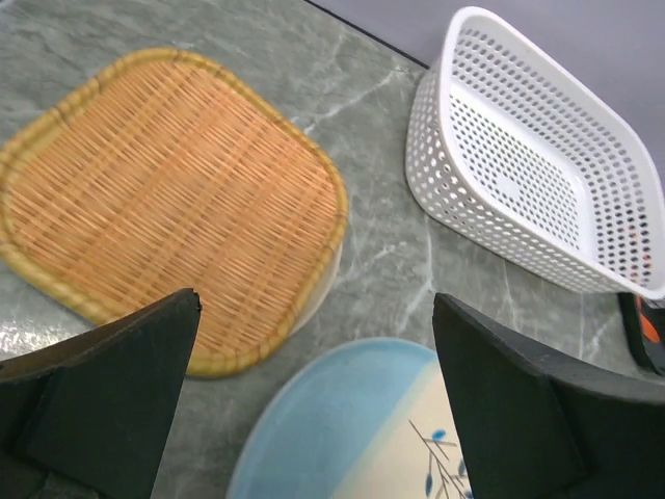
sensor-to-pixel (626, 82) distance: 48.8 centimeters
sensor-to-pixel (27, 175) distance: 22.8 centimeters
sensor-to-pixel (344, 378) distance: 24.4 centimeters
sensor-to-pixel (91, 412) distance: 8.4 centimeters
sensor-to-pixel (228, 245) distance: 28.4 centimeters
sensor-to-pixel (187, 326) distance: 13.8 centimeters
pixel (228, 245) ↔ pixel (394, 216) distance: 17.4 centimeters
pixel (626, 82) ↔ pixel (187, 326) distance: 58.4 centimeters
